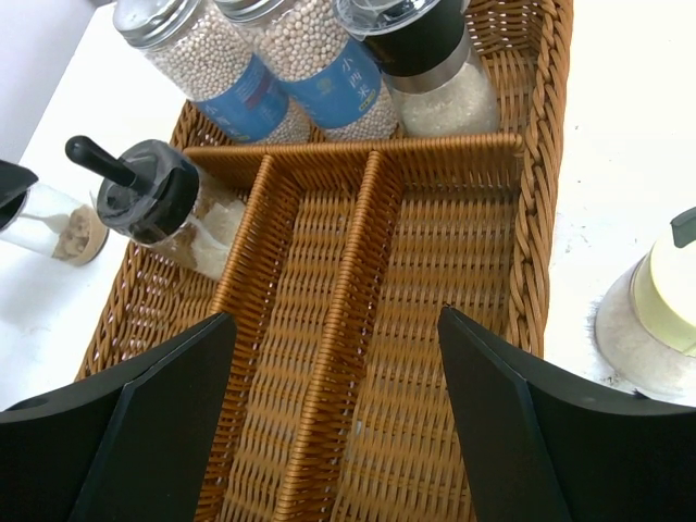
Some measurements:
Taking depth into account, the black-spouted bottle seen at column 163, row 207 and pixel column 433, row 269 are 16.9 centimetres apart.
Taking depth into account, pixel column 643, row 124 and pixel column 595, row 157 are 3.3 centimetres apart.
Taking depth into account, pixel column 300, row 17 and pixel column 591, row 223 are 20.2 centimetres apart.
